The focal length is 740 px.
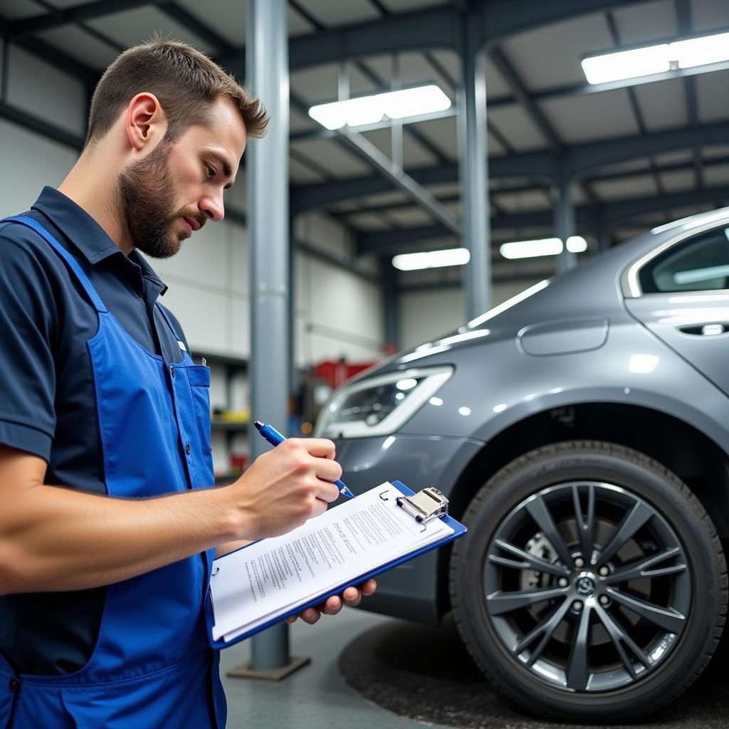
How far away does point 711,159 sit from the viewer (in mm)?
12625

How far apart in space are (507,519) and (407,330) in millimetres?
17410

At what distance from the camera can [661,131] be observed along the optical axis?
1109cm

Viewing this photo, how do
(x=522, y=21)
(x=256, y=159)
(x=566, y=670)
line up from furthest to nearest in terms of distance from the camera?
(x=522, y=21) > (x=256, y=159) > (x=566, y=670)

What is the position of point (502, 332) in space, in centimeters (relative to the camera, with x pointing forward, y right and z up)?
(227, 43, 10)

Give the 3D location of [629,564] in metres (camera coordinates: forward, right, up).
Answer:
(2.02, 0.73, -0.55)

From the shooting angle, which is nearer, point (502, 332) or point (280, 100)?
point (502, 332)

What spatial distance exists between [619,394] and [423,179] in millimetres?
11374

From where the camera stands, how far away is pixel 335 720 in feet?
6.99

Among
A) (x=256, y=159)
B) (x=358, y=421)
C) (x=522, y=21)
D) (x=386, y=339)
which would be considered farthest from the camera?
(x=386, y=339)

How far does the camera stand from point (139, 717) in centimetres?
100

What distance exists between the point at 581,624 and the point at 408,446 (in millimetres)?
671

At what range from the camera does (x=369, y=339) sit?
59.4ft

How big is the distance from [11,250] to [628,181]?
14.2 metres

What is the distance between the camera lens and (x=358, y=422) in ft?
7.73

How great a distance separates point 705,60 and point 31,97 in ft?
22.8

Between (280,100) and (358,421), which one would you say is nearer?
(358,421)

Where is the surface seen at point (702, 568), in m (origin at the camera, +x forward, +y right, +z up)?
(1.96, 0.90, -0.54)

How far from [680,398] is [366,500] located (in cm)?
113

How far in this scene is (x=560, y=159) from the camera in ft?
38.3

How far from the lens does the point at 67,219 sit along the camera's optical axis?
108 cm

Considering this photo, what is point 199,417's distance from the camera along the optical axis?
1258 millimetres
